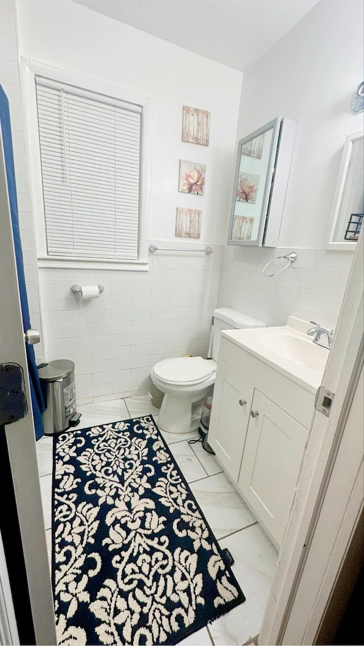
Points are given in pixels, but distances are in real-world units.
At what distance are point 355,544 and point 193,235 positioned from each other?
1.92 metres

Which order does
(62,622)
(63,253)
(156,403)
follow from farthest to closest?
(156,403) > (63,253) > (62,622)

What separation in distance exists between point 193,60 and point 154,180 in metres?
0.79

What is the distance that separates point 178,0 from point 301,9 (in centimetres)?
64

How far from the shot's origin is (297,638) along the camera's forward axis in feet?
2.04

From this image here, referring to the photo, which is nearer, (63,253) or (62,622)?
(62,622)

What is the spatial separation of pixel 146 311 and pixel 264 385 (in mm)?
1208

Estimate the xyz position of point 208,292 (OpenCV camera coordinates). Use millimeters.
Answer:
(231, -270, 2240)

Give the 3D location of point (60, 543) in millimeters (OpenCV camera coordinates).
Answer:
(-538, 975, 1133)

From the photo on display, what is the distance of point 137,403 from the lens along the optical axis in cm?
216

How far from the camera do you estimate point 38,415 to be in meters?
1.14

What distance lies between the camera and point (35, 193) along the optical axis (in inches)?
61.8

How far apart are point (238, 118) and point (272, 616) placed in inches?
104

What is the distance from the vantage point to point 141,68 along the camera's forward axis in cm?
162

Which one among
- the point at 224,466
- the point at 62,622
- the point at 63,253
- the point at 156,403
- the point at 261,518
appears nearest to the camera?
the point at 62,622

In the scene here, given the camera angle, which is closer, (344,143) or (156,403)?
(344,143)

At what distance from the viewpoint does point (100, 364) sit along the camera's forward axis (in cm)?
204

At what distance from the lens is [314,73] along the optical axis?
4.38ft

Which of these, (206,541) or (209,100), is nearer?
(206,541)

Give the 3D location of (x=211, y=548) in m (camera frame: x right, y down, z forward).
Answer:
(0.13, 1.02, 1.16)

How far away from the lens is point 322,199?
1.33m

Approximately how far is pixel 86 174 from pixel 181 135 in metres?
0.72

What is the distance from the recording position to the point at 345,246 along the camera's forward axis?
1219 millimetres
